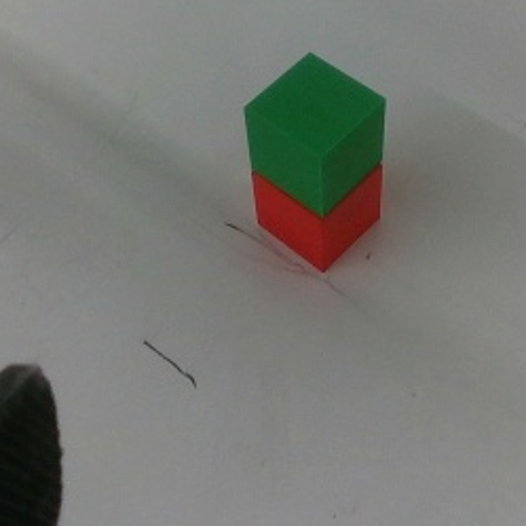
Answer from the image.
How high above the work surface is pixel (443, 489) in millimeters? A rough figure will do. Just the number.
0
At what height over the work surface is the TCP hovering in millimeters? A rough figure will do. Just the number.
334
